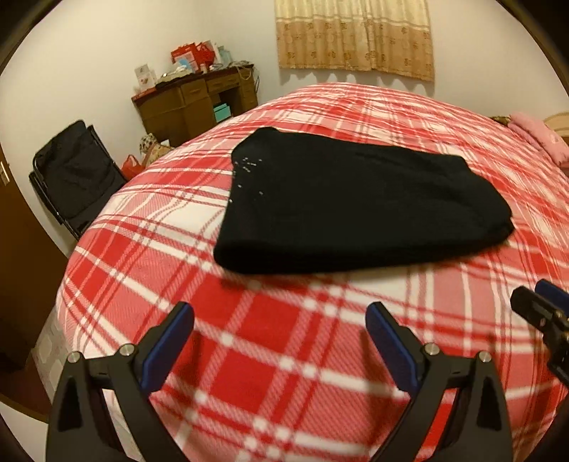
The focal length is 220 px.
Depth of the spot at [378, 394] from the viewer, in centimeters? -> About 9.5 cm.
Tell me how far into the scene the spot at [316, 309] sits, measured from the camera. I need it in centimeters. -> About 13.2 cm.
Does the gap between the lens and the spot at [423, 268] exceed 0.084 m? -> Yep.
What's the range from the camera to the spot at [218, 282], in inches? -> About 5.8 in.
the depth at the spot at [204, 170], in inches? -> About 10.1 in.
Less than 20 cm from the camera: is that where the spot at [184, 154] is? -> Nope.
